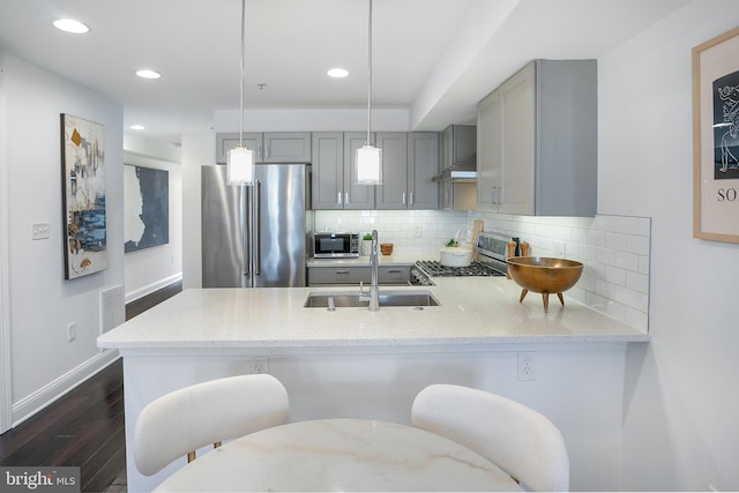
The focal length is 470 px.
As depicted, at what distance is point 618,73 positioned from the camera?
2104 millimetres

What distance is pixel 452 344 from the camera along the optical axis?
1920mm

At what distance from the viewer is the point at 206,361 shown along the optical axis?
1.97 m

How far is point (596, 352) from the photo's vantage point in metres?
2.01

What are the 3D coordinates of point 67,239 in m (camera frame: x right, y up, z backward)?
(-2.28, 0.05, -3.54)

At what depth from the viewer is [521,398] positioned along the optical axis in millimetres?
2020

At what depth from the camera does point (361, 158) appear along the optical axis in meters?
2.13

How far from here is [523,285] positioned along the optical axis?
2.26 meters

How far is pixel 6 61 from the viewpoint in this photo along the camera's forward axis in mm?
2928

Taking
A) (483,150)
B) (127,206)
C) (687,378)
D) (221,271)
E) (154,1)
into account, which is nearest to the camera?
(687,378)

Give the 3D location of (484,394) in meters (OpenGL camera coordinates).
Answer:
(0.35, -0.45, -1.41)

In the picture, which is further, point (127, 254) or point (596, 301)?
point (127, 254)

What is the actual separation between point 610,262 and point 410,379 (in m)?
1.09

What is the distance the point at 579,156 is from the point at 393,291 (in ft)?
4.08

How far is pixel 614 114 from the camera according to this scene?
2.13 m

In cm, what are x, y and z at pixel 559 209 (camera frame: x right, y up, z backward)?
(94, 18, -231)

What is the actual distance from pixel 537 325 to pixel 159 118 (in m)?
4.53

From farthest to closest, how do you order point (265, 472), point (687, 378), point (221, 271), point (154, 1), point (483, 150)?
point (221, 271)
point (483, 150)
point (154, 1)
point (687, 378)
point (265, 472)

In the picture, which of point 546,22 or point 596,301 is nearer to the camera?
point 546,22

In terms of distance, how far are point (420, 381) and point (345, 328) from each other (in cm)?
40

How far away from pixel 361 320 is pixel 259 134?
302cm

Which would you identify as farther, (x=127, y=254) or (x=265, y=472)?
(x=127, y=254)

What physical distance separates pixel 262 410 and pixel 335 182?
3.29m
